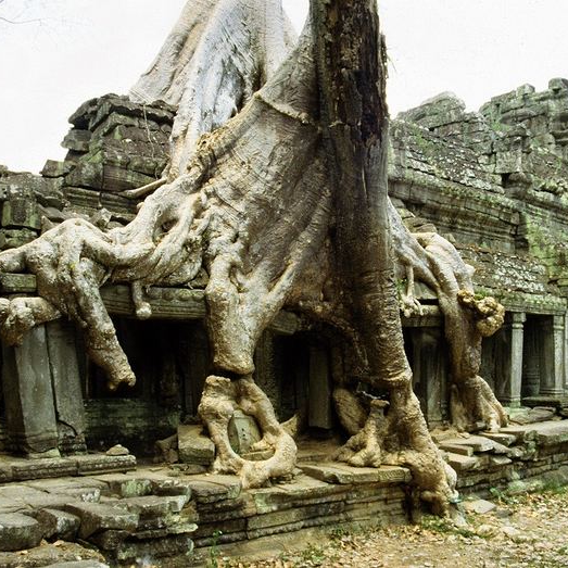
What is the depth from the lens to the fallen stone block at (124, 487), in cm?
552.0
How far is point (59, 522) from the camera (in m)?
4.492
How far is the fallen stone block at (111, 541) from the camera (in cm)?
456.2
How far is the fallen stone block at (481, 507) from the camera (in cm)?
823.4
